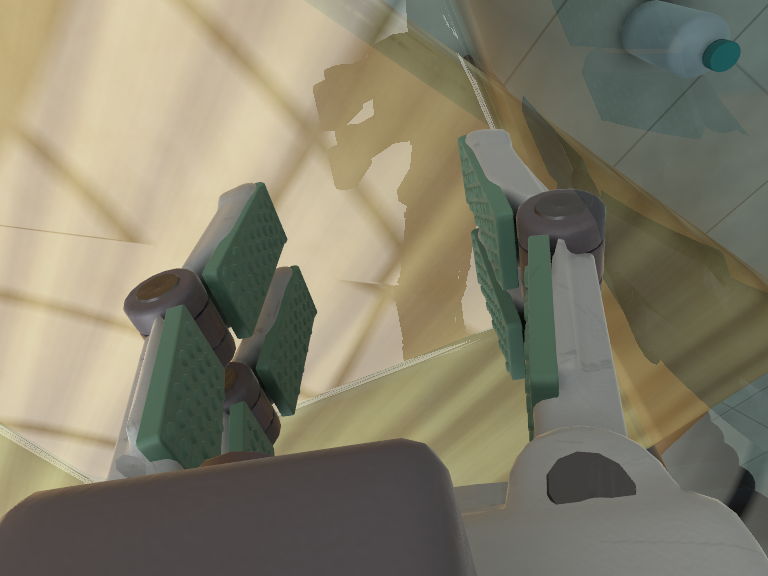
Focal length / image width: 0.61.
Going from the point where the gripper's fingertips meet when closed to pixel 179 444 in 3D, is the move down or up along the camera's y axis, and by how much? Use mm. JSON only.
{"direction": "down", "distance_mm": 31}

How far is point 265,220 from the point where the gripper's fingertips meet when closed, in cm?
3.4

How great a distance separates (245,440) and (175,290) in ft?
0.116

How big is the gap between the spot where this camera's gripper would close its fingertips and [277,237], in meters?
0.031

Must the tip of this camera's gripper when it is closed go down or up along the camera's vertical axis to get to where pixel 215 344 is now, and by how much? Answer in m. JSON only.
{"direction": "down", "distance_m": 0.020}

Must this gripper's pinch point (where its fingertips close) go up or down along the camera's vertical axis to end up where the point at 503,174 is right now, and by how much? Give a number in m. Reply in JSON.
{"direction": "up", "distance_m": 0.018}

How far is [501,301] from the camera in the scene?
0.389 ft

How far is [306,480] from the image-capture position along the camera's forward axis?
0.029 metres

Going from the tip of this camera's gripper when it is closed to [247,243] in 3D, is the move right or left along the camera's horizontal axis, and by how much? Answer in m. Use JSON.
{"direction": "left", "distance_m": 0.033}

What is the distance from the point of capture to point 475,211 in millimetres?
124

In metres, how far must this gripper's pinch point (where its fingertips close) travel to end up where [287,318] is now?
0.031

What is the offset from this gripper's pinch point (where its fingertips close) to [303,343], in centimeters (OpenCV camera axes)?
(-2.4, 2.4, 1.2)

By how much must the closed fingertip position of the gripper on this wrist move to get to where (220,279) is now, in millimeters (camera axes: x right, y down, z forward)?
(-34, 5, -33)

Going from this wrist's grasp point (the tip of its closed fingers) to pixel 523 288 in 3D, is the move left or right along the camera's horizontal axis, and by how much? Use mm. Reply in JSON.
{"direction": "right", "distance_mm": 31}

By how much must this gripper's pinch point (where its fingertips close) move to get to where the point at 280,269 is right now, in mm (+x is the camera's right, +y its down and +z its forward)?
(-32, 1, 17)

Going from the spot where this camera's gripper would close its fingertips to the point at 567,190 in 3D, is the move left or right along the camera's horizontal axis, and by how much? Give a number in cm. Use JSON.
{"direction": "right", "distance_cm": 3.7}

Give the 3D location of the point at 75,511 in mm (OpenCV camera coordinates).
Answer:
(-20, 14, 31)

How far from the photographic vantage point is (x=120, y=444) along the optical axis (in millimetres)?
74

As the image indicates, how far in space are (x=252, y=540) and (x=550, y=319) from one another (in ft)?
0.173

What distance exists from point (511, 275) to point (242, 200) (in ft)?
0.240
